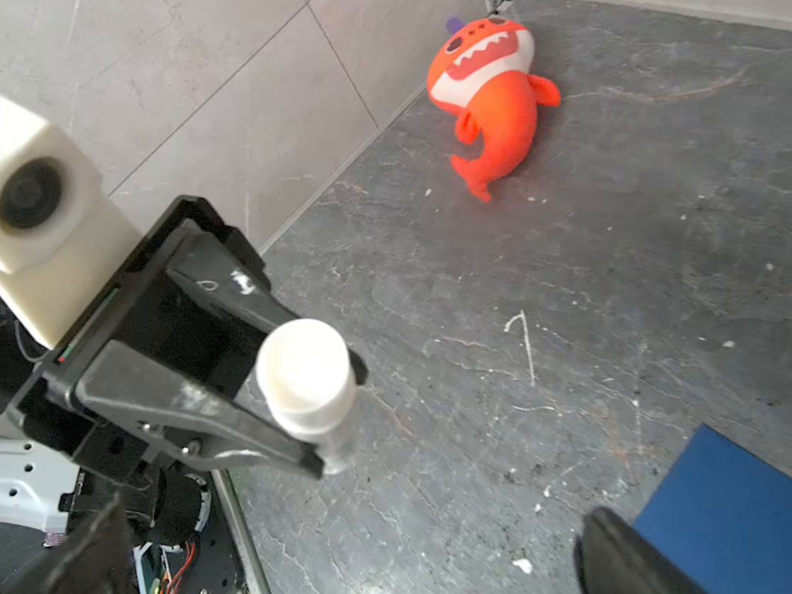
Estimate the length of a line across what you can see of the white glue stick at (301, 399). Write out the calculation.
Physical size: about 2.2 cm
Opposite edges: (269, 407), (355, 386)
Size in pixels = sqrt((355 - 269)^2 + (407 - 386)^2) = 89 px
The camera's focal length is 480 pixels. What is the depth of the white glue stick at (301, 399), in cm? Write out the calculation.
Distance from the camera = focal length * physical size / size in pixels = 480 * 2.2 / 89 = 11.9 cm
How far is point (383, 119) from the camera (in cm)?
79.5
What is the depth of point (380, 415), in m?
0.468
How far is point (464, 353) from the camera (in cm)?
45.7
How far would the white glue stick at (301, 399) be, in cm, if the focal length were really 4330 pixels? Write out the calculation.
Distance from the camera = focal length * physical size / size in pixels = 4330 * 2.2 / 89 = 107.0 cm
